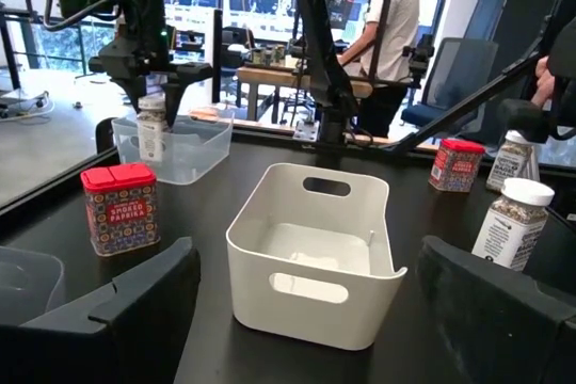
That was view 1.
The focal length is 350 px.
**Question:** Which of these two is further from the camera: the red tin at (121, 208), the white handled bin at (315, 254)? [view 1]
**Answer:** The white handled bin

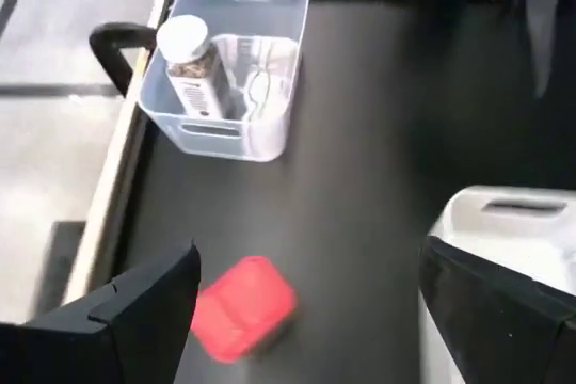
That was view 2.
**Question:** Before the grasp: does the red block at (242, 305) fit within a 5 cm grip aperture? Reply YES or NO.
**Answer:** NO

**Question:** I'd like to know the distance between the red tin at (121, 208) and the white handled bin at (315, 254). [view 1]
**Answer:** Roughly 23.2 cm

